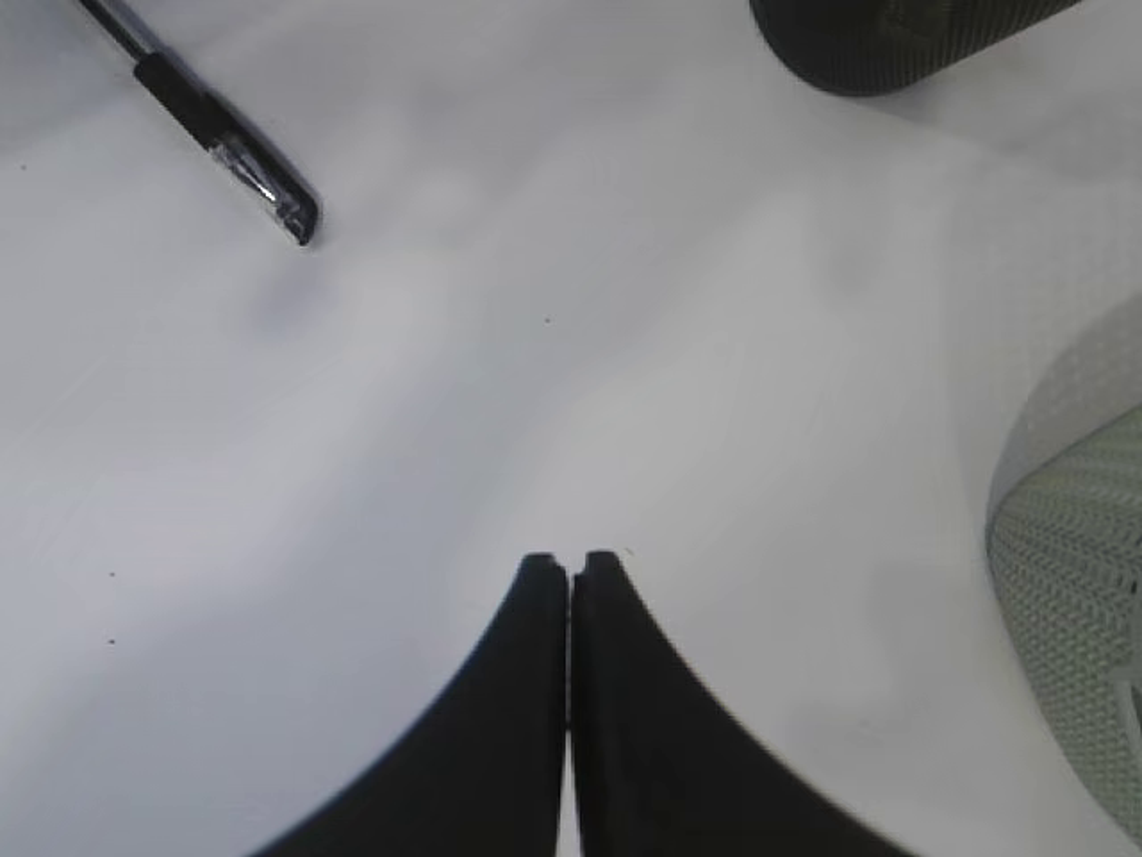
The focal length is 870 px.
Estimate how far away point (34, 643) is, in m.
0.276
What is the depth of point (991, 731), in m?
0.325
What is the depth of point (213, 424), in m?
0.279
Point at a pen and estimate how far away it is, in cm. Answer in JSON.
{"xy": [200, 111], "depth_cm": 26.5}
